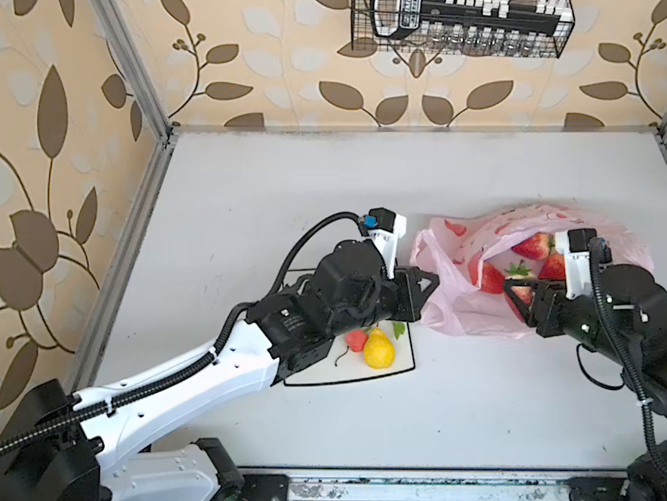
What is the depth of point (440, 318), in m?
0.75
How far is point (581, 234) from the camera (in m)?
0.69
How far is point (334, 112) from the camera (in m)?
1.23
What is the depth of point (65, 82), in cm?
90.4
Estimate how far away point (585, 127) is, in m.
1.26
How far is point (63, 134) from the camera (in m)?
0.92
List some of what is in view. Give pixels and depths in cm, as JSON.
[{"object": "black test tube rack", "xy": [466, 18], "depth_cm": 86.6}]
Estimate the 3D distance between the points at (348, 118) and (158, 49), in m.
0.43
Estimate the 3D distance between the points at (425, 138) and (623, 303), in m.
0.71
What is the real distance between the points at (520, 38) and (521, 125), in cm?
39.8
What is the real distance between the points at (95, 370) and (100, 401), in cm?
53.9
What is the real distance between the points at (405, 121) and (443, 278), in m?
0.56
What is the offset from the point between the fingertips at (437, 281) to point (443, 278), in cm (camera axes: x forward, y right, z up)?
0.9, 0.9, 0.3
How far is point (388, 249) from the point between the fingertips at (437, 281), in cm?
11.0
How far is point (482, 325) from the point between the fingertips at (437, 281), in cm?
13.8
